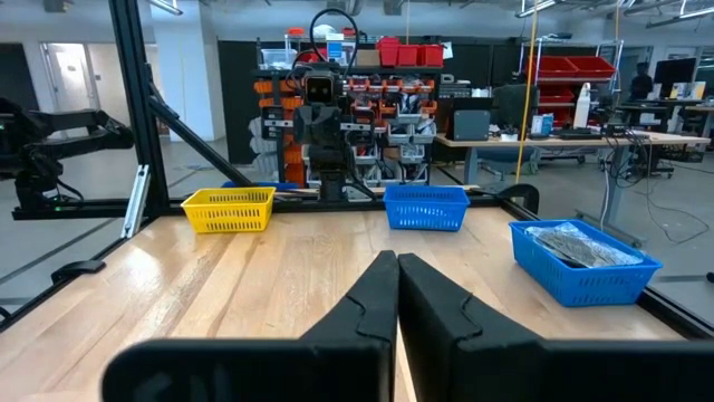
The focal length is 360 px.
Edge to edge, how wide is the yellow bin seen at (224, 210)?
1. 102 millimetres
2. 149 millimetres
2. 149 millimetres
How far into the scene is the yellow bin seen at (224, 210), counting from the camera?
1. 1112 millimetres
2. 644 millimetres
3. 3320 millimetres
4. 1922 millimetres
2. 644 millimetres
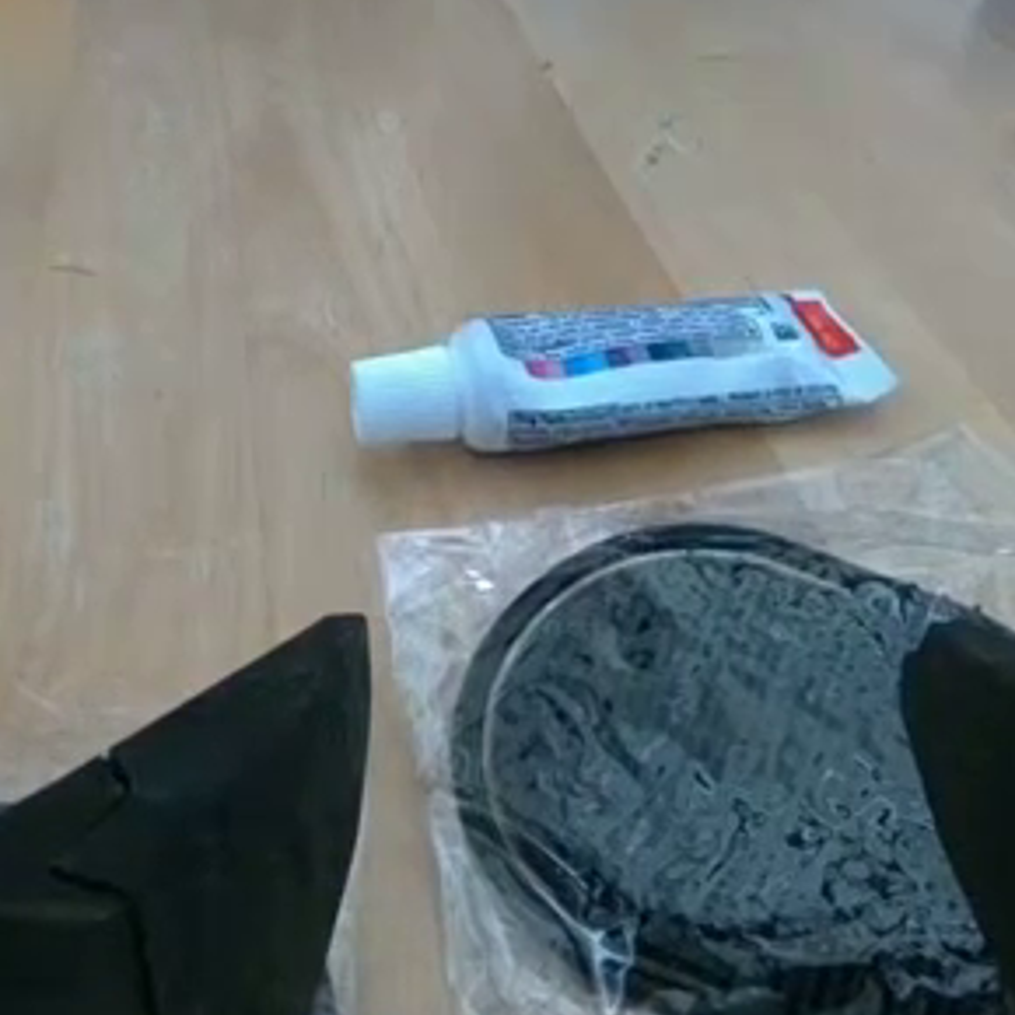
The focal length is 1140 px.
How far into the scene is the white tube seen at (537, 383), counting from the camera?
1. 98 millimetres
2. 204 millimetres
2. 204 millimetres
